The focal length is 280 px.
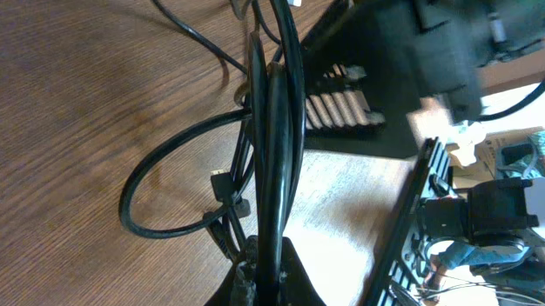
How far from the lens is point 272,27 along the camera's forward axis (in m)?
0.353

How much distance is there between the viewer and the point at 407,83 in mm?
108

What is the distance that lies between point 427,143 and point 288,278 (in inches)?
23.27

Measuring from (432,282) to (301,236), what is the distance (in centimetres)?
25.1

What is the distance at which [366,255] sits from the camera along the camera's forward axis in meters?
0.386

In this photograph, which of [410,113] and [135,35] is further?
[135,35]

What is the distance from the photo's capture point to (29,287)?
0.584 ft

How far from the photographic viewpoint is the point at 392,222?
440 mm

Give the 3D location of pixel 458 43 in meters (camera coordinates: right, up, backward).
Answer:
(0.070, 0.041, -0.105)

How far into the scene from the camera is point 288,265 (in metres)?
0.072

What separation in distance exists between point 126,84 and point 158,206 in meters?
0.106

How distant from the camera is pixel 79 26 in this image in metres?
0.223

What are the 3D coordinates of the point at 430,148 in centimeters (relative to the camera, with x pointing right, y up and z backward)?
(31.0, 0.9, -54.9)

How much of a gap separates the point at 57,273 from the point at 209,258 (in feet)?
0.359

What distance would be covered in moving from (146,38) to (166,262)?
19.7cm

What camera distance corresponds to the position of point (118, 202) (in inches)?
8.52

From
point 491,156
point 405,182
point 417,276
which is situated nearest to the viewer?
point 417,276

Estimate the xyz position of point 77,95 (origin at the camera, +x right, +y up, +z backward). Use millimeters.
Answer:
(-148, 44, -213)

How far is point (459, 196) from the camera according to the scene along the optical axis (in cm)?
45.4

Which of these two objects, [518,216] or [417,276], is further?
[417,276]

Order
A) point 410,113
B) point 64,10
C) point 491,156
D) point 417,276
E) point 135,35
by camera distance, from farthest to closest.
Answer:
1. point 491,156
2. point 417,276
3. point 135,35
4. point 64,10
5. point 410,113

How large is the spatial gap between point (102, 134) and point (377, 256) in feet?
1.222
